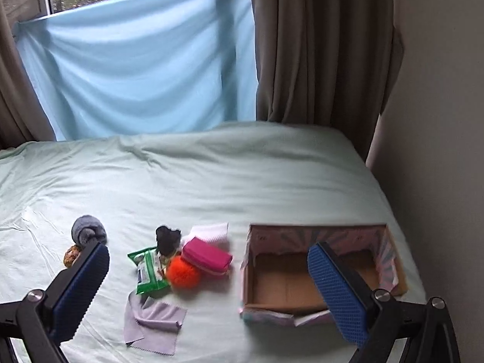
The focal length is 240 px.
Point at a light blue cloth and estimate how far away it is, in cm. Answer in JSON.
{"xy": [162, 59], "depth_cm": 93.9}
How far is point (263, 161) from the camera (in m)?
0.716
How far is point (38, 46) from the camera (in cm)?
86.8
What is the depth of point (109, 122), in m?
1.144
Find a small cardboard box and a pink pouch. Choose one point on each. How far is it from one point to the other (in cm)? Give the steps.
Small cardboard box: pixel (280, 292), depth: about 41.1 cm
Pink pouch: pixel (203, 255), depth: about 44.9 cm
Offset in the image plane: about 16.8 cm
Depth offset = 44.9 - 41.1 = 3.8 cm
Distance = sqrt(offset in the image plane^2 + depth offset^2) = sqrt(16.8^2 + 3.8^2) = 17.2 cm
